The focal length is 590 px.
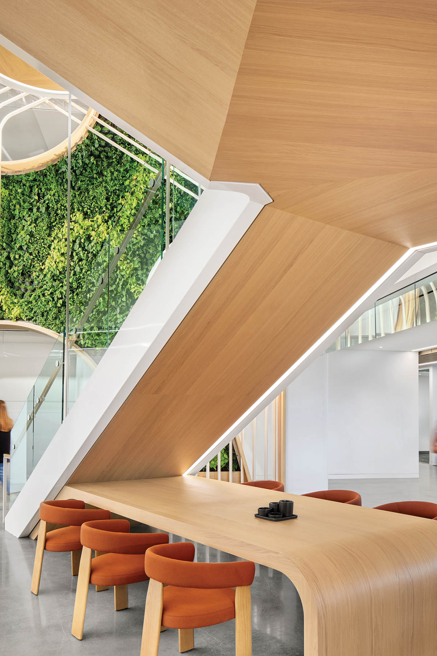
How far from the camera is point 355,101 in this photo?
9.39 ft

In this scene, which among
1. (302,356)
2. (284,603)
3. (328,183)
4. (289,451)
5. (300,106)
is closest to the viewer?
(300,106)

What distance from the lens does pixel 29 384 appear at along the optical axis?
12.8m

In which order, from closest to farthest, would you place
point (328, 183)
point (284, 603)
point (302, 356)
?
1. point (328, 183)
2. point (284, 603)
3. point (302, 356)

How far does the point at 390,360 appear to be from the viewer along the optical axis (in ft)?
47.8

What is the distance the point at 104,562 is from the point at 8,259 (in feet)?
42.2

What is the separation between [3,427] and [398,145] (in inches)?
343

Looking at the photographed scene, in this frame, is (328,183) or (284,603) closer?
(328,183)

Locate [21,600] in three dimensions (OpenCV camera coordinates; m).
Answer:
(-1.70, 2.36, 5.15)

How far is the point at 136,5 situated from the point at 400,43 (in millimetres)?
1124

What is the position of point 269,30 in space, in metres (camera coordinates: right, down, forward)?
(0.22, -1.27, 2.50)

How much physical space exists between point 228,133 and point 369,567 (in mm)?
2755

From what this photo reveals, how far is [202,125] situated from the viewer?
307 centimetres

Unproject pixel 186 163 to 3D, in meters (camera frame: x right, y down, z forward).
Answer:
(-0.19, -0.97, 3.47)

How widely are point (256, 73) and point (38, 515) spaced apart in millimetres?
6113

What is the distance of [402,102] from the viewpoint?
283cm

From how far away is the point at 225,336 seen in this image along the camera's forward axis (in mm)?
5259

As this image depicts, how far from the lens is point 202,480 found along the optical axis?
700 cm

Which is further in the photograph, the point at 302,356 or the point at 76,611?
the point at 302,356

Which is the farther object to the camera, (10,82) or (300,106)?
(10,82)

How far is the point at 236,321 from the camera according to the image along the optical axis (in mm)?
5107

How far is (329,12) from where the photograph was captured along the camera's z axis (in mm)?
2389

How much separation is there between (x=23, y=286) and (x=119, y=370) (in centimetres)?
1149
